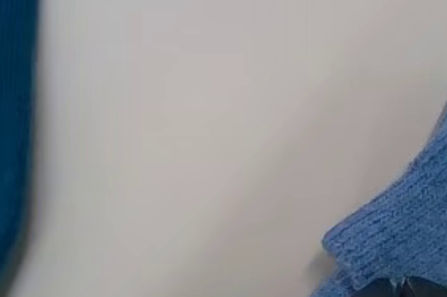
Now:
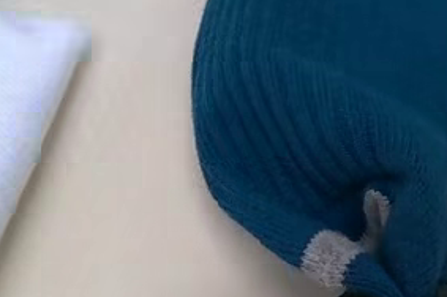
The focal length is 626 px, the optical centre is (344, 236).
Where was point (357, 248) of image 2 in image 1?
moved
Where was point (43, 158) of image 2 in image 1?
out of view
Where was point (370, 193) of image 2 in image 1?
out of view
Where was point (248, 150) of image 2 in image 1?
out of view
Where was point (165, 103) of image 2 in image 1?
out of view
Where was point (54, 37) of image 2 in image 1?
out of view
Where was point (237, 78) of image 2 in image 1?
out of view
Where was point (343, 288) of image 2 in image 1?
on the gripper
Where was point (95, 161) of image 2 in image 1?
out of view
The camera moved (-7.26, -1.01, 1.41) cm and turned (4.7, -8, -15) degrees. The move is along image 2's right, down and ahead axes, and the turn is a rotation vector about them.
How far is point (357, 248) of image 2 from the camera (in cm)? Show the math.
Match in image 1: it moved, so can't triangulate
Estimated depth: about 8.6 cm
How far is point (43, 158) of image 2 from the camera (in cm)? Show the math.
Match in image 1: out of view, so can't triangulate
Estimated depth: about 12.3 cm
